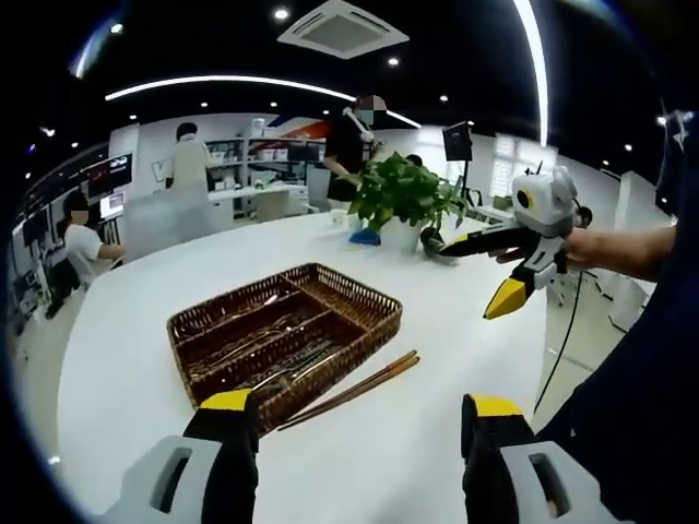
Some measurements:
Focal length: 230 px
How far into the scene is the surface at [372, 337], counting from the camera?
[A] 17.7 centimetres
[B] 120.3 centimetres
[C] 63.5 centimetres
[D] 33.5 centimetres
D

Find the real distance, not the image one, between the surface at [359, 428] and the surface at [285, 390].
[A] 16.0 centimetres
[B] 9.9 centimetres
B

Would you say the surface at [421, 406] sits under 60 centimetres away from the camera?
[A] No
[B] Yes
B

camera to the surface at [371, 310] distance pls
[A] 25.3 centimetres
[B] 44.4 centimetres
B

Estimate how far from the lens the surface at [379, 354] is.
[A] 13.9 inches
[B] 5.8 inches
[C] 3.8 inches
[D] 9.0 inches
A

